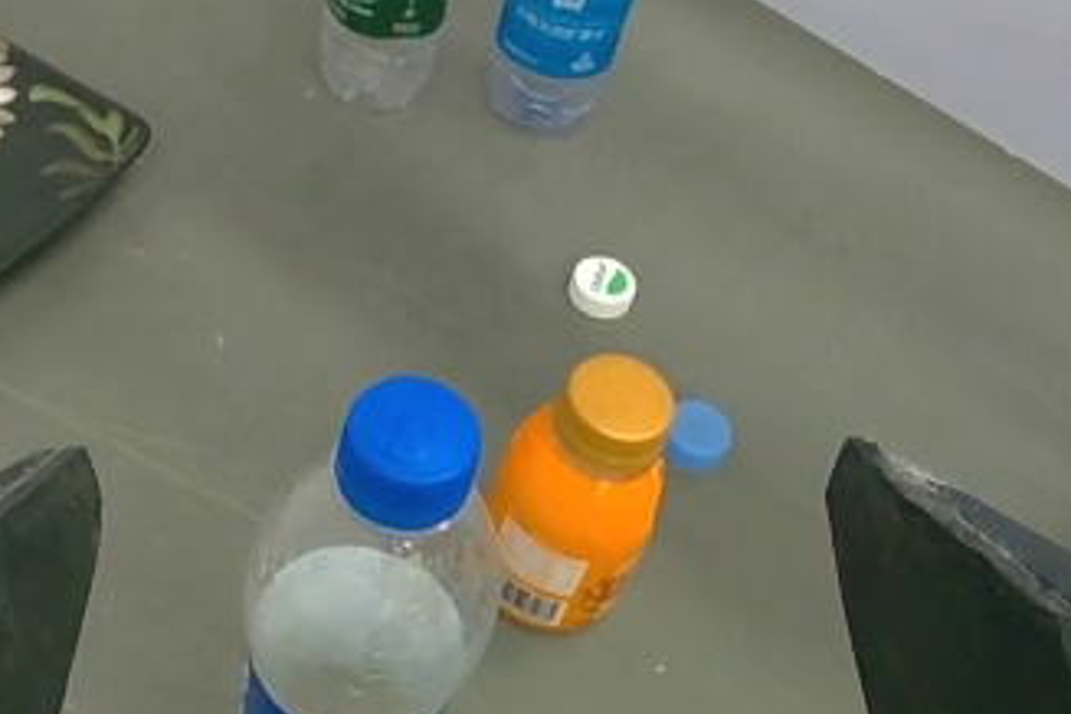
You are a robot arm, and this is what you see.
Prompt: If columns are counted from the image's left edge, is the white cap at (604, 286)'s column number minus the blue cap at (414, 440)'s positive or negative?
Response: positive

Prompt: Turned a quarter turn counterclockwise, would the blue cap at (414, 440) sit above the white cap at (604, 286) in the picture?
Response: no

Prompt: If the photo were read like a map with north at the top, which of the white cap at (604, 286) or the blue cap at (414, 440) would be further north?
Response: the white cap

Prompt: If the only one of the white cap at (604, 286) and the blue cap at (414, 440) left unmoved is the one nearest the lens, is the blue cap at (414, 440) left unmoved?
Response: yes

